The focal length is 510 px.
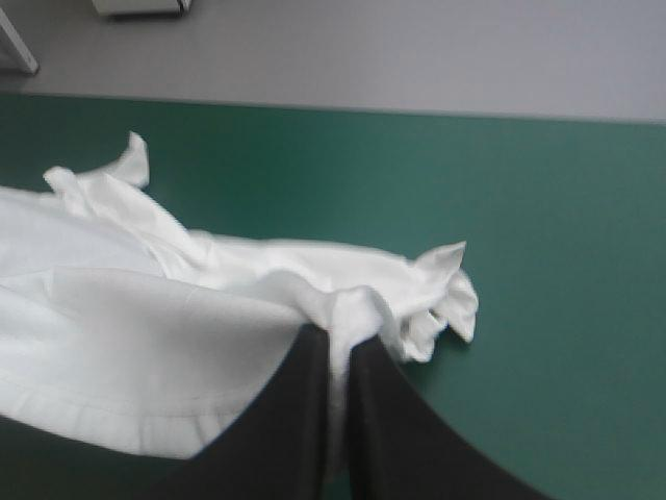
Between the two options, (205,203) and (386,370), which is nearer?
(386,370)

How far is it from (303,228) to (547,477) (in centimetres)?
35.2

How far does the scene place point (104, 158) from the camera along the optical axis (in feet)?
2.343

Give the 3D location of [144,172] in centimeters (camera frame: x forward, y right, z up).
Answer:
(68.2, -24.8, 7.1)

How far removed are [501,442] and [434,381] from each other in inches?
3.03

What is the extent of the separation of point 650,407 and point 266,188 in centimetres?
47.1

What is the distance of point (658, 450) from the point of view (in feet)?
1.486

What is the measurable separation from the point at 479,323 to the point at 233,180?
0.352 m

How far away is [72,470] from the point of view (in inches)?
18.77

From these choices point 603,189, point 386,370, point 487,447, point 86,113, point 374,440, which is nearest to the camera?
point 374,440

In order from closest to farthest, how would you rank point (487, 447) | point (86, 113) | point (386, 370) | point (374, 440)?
point (374, 440)
point (386, 370)
point (487, 447)
point (86, 113)

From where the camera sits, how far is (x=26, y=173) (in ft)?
2.335

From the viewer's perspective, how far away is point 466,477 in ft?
0.209

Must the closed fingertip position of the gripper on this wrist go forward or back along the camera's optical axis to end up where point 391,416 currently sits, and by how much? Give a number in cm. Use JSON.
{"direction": "back", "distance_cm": 4.2}

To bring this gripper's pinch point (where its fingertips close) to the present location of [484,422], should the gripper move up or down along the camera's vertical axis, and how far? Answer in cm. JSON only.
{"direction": "down", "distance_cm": 15.0}

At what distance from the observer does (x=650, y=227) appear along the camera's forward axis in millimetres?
575

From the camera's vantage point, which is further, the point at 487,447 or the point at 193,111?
the point at 193,111

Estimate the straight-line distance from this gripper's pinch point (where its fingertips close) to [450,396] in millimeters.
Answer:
412

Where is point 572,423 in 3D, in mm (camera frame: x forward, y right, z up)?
(473, 219, -180)

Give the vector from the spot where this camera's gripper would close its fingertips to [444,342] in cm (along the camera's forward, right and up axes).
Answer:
(40.3, 11.4, -8.6)

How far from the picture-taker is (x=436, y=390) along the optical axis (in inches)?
19.72

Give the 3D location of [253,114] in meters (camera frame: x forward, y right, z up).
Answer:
(0.737, -0.113, 0.160)

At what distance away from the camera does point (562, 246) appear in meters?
0.573

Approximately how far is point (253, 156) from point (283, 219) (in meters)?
0.115

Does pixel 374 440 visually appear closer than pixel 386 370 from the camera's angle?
Yes

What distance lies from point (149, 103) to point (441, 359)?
1.829ft

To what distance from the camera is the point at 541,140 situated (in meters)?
0.661
